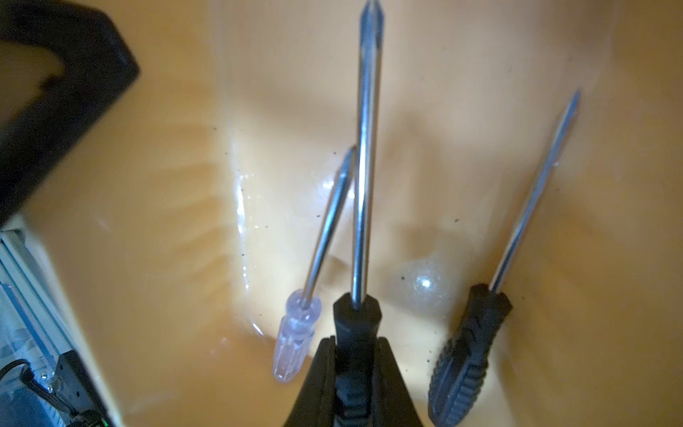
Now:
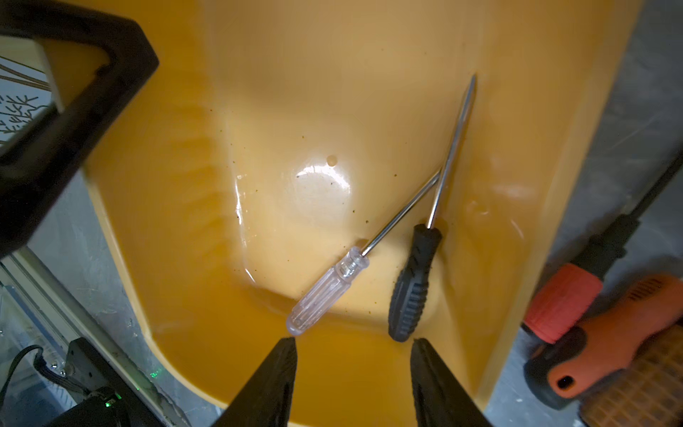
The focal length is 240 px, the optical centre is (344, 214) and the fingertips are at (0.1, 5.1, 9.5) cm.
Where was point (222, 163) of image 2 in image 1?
[226, 191]
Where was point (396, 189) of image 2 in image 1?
[448, 233]
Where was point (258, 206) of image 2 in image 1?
[269, 240]
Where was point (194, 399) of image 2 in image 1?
out of view
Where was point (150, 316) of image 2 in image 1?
[118, 393]
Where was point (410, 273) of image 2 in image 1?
[465, 350]
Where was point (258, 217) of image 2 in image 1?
[267, 254]
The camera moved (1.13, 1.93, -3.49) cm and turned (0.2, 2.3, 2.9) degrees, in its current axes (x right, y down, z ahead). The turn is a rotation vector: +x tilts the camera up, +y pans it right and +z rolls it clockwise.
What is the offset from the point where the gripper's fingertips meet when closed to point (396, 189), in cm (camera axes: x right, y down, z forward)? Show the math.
In image 1: (448, 233)
Lens distortion: small
Without the rotation = (448, 233) rotated by (-0.2, -2.3, -2.9) degrees = (438, 229)
Shift in x = 438 - 396 = 42 px
Pixels from centre = 438 - 344 = 94 px
Depth = (focal length × move right - pixels from centre × move ahead) / shift = (240 × 1.13 - 94 × (-3.49)) / 42 = (271.2 - (-328.06)) / 42 = 599.26 / 42 = 14.3 cm
Right of the camera ≈ 3.1 cm
Down from the camera ≈ -1.3 cm
From the fingertips = (right, down, depth) - fingertips = (3.1, -1.3, 14.3) - (0.1, 5.1, 9.5) = (3.0, -6.4, 4.8) cm
Is that point where the fingertips would close? no
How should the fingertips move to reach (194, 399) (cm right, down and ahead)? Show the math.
In image 1: out of view, so can't triangulate
Depth by eye ≈ 24.5 cm
Right of the camera ≈ -15.5 cm
Down from the camera ≈ 17.7 cm
From the fingertips = (right, down, depth) - fingertips = (-15.5, 17.7, 24.5) - (0.1, 5.1, 9.5) = (-15.6, 12.6, 15.0) cm
Is that point where the fingertips would close? no
